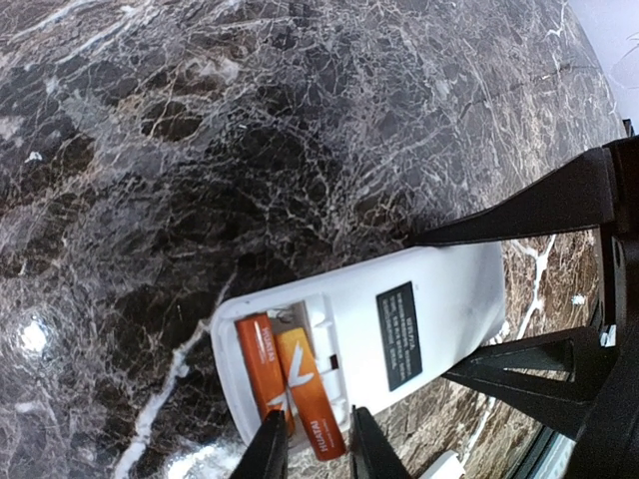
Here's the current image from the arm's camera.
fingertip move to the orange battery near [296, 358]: 0.7 centimetres to the left, 1.8 centimetres up, 1.0 centimetres forward.
